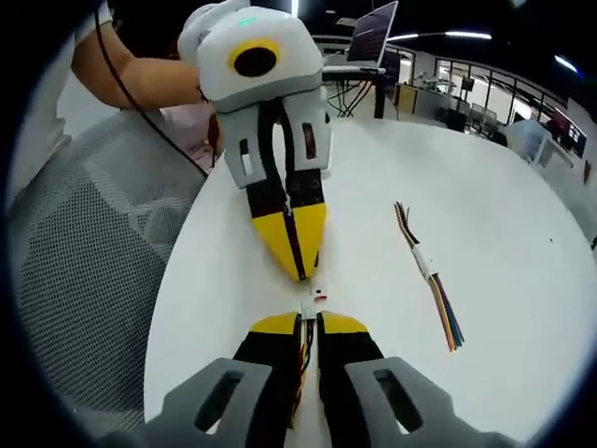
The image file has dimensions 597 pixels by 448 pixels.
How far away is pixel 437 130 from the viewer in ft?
1.522

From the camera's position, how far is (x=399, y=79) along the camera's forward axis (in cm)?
398.8

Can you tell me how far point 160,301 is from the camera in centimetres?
13.3

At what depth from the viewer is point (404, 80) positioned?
3956mm

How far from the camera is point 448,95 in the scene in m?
3.085

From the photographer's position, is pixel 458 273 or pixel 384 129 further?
pixel 384 129

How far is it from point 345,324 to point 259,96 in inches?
5.50

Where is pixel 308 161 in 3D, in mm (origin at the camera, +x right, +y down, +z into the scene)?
(2, -42, 119)

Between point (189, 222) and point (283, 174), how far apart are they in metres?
0.140

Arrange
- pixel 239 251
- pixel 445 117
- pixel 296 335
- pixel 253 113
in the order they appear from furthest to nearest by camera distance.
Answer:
pixel 445 117
pixel 239 251
pixel 253 113
pixel 296 335

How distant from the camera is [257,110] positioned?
11.0 cm

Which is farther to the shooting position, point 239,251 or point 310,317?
point 239,251

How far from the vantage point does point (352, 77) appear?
0.413m

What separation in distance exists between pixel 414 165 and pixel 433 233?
0.510 feet

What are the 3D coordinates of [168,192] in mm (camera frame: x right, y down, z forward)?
(-183, -47, 214)

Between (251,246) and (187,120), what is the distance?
69.4 centimetres

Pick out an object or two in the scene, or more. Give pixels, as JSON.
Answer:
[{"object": "table", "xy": [493, 224]}]

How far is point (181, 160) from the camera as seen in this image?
0.755 feet
